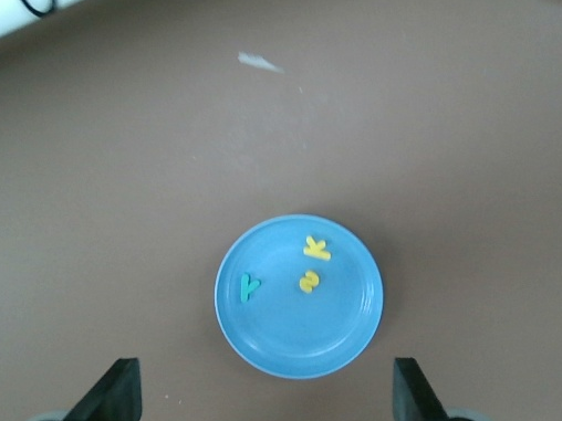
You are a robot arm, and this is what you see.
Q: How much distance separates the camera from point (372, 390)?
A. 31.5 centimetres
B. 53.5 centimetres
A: B.
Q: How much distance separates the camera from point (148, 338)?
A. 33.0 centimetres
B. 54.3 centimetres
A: B.
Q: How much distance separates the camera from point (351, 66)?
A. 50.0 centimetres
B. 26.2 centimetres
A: A.
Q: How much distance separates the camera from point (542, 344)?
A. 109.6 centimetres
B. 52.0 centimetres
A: B.
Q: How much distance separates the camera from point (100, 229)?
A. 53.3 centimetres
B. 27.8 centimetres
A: A.
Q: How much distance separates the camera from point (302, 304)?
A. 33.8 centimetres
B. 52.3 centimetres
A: B.
